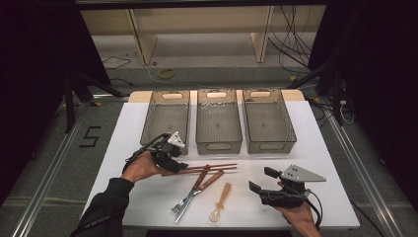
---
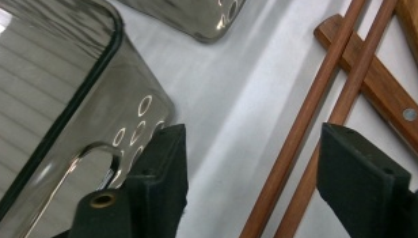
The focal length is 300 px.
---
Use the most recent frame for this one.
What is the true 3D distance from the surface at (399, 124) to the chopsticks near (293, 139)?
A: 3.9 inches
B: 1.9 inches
B
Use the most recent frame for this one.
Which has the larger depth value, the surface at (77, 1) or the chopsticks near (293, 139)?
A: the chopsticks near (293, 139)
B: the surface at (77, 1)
A
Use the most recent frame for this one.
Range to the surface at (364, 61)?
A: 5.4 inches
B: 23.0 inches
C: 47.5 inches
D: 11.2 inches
A
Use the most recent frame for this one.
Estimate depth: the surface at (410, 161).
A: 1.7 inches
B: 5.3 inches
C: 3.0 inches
B
